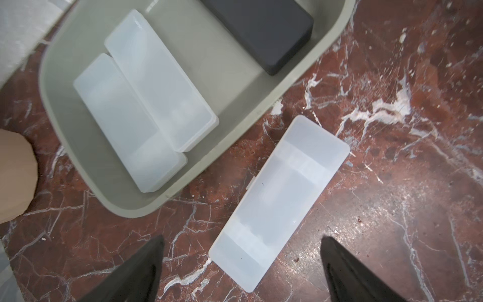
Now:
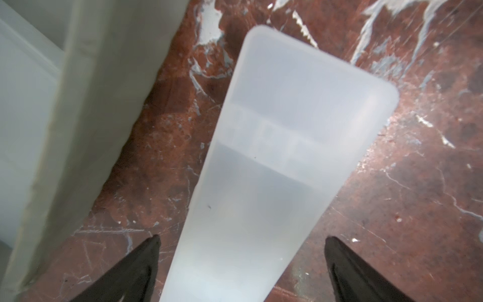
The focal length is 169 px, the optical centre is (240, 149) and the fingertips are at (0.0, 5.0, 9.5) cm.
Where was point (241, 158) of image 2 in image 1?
[283, 163]
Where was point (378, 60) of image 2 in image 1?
[347, 137]
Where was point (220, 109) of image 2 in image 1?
[277, 142]
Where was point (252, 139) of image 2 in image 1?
[290, 156]
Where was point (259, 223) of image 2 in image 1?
[285, 198]
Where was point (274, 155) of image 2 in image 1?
[299, 165]
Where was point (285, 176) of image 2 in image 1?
[302, 175]
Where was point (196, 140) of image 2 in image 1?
[256, 155]
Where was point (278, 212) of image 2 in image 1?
[295, 193]
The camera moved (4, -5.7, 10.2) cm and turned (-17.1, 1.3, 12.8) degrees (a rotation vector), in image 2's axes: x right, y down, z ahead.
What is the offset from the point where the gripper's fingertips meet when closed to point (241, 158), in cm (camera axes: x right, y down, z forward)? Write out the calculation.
Same point in image 1: (283, 163)
Lens distortion: small
Corrected for the turn = (283, 163) rotated by (17.1, -1.3, -12.8) degrees = (276, 103)
Shift in y = 103 - 158 = -55 px
Pixels from centre = 103 - 149 = -46 px
Depth = (focal length * move down - pixels from centre * move ahead) / shift = (169 * (-5.7) - (-46) * 10.2) / (-55) = (-963.3 - (-469.2)) / (-55) = -494.1 / (-55) = 9.0 cm
Right of the camera = (x - centre x) * depth / focal length = (241 - 240) * 9.0 / 169 = 0.1 cm
Down from the camera = (y - centre y) * depth / focal length = (158 - 149) * 9.0 / 169 = 0.5 cm
Offset = (right, down, depth) - fingertips = (0.1, 0.5, 9.0) - (0.0, 5.0, 9.5) = (0.1, -4.5, -0.5) cm
Would closing now pinch that exact spot? no
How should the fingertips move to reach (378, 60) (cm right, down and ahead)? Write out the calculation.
Same point in image 1: (347, 137)
Lens distortion: small
Corrected for the turn = (347, 137) rotated by (17.1, -1.3, -12.8) degrees = (340, 59)
Shift in x = 340 - 378 = -38 px
Pixels from centre = 340 - 240 = 100 px
Depth = (focal length * move right - pixels from centre * move ahead) / shift = (169 * 4 - 100 * 10.2) / (-38) = (676 - 1020) / (-38) = -344 / (-38) = 9.1 cm
Right of the camera ~ 7.4 cm
Down from the camera ~ -4.5 cm
Offset = (right, down, depth) - fingertips = (7.4, -4.5, 9.1) - (0.0, 5.0, 9.5) = (7.4, -9.5, -0.4) cm
Would closing now pinch that exact spot? no
